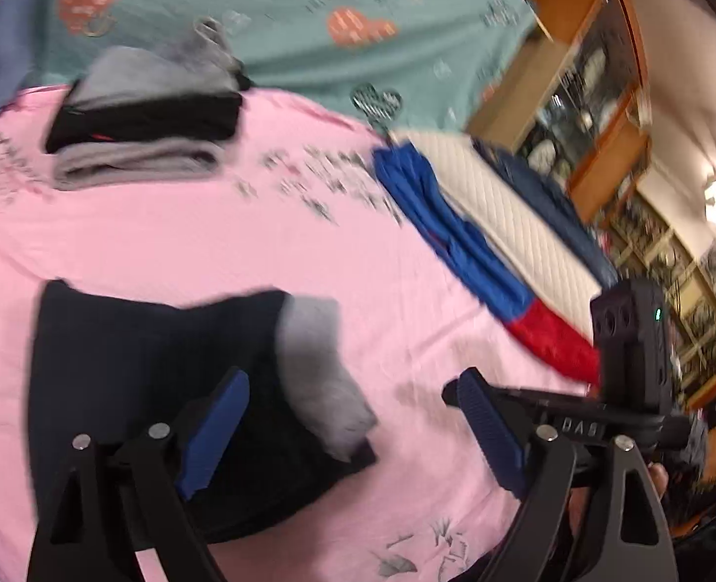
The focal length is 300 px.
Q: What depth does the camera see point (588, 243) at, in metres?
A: Its depth is about 0.569 metres.
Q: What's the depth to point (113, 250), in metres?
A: It's roughly 0.224 metres from the lens.
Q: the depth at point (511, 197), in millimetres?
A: 586 millimetres.
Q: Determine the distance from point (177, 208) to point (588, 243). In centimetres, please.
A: Best guess: 80.9 centimetres.
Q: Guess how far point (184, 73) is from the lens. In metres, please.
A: Its depth is about 0.243 metres.
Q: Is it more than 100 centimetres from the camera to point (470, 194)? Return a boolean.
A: false
